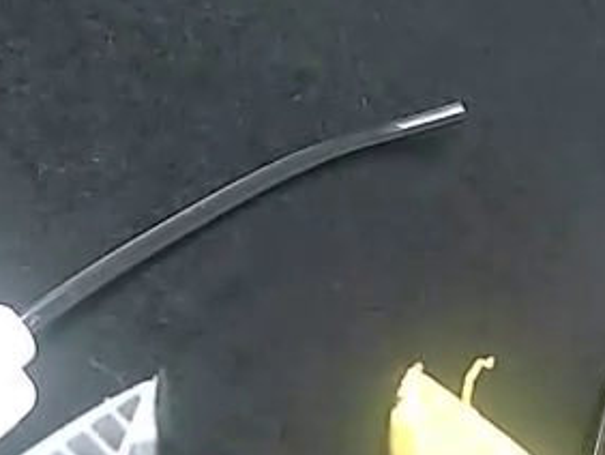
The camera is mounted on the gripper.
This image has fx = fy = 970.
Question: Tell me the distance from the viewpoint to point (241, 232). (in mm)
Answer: 204 millimetres.

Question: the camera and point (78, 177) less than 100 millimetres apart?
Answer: No.

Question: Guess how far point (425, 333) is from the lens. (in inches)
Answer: 9.1 inches.

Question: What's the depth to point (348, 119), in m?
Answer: 0.228 metres.

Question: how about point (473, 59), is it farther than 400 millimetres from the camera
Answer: No.

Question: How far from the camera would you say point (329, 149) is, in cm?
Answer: 22.2 centimetres.

